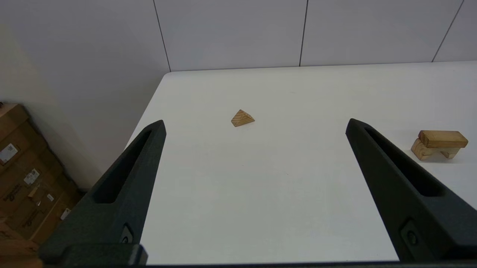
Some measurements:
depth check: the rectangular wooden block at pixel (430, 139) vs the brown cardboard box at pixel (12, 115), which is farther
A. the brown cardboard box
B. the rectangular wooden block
A. the brown cardboard box
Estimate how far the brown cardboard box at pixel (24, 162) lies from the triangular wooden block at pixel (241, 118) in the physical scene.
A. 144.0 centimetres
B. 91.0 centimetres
B. 91.0 centimetres
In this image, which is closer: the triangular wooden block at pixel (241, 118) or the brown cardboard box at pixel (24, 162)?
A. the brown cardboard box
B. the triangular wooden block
B. the triangular wooden block
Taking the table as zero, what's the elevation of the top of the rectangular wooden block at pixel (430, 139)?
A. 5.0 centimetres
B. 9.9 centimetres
A. 5.0 centimetres
